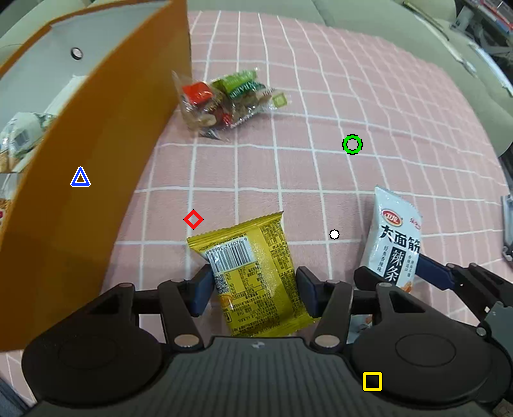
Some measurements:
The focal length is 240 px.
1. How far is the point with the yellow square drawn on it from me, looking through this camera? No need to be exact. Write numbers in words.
four centimetres
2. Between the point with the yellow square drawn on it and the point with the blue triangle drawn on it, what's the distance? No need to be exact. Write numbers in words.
sixteen centimetres
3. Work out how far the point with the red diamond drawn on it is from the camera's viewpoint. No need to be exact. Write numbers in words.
nineteen centimetres
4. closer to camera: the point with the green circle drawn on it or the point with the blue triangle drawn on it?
the point with the blue triangle drawn on it
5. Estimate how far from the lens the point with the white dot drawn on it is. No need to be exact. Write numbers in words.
twenty centimetres
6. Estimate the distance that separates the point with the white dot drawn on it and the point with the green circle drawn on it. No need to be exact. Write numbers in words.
eleven centimetres
